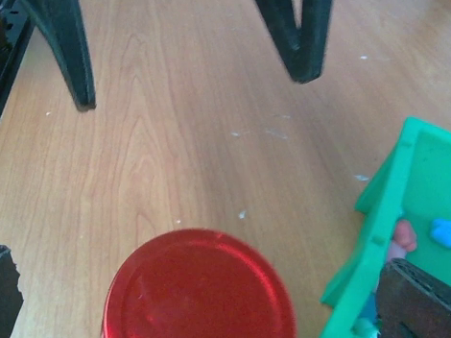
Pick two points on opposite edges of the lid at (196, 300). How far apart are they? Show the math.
Actual size ≈ 6.1 cm
Endpoints: (106, 300), (290, 300)
Apparent size = 290 - 106 = 184 px
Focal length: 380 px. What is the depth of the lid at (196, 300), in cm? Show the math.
Distance = focal length · actual size / apparent size = 380 · 6.1 / 184 = 12.6 cm
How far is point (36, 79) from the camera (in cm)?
38.1
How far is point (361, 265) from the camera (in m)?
0.186
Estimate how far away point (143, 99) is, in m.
0.376
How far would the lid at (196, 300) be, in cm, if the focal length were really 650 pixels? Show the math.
Distance = focal length · actual size / apparent size = 650 · 6.1 / 184 = 21.5 cm
